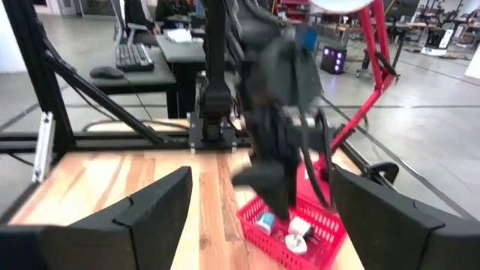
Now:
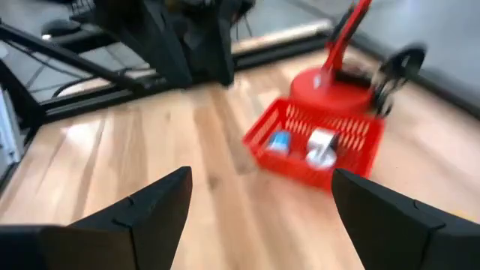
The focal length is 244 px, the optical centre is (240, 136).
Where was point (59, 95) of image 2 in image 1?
[88, 130]
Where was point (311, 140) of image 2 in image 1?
[291, 226]
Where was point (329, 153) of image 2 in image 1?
[303, 240]
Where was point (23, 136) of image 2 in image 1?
[50, 160]
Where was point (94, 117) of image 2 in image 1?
[114, 157]
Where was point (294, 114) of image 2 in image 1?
hidden
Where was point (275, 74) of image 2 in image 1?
hidden
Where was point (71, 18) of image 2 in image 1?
[117, 66]
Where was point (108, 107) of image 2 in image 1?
[128, 151]
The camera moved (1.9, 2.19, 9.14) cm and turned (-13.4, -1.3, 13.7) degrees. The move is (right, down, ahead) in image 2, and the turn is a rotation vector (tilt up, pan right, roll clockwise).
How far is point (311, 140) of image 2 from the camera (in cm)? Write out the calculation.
Same point in image 1: (291, 226)
Lens distortion: small
Without the rotation = (291, 226) rotated by (13.4, 1.3, -13.7) degrees = (307, 152)
Disparity in y = 152 − 140 = 12 px
Pixels from centre = 152 − 136 = 16 px
Depth = (focal length × move down − pixels from centre × move ahead) ÷ disparity = (244 × 2.19 − 16 × 9.14) ÷ 12 = (534.36 − 146.24) ÷ 12 = 388.12 ÷ 12 = 32.3 cm
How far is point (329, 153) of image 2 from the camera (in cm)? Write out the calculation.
Same point in image 1: (303, 240)
Lens distortion: small
Without the rotation = (303, 240) rotated by (13.4, 1.3, -13.7) degrees = (320, 162)
Disparity in x = 320 − 329 = -9 px, too small to triangulate
Estimated depth ≈ 30.5 cm
